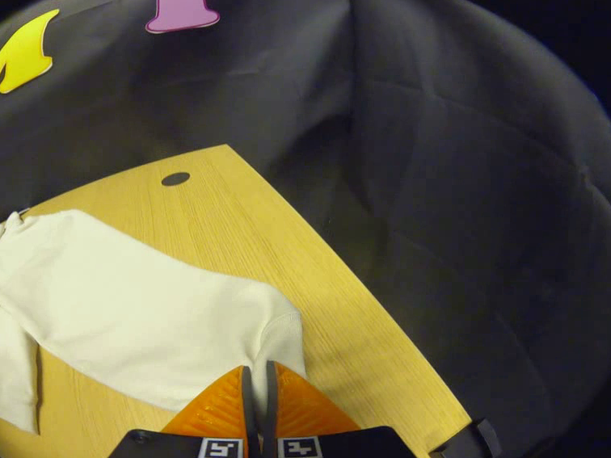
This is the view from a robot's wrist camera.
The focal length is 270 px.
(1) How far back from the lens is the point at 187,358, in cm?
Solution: 16.9 cm
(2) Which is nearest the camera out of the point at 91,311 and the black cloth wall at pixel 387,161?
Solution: the point at 91,311
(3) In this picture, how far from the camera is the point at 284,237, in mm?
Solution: 310 mm
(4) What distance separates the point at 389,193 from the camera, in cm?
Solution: 60.9 cm
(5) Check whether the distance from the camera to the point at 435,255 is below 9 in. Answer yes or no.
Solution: no
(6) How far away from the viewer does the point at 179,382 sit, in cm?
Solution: 14.9 cm
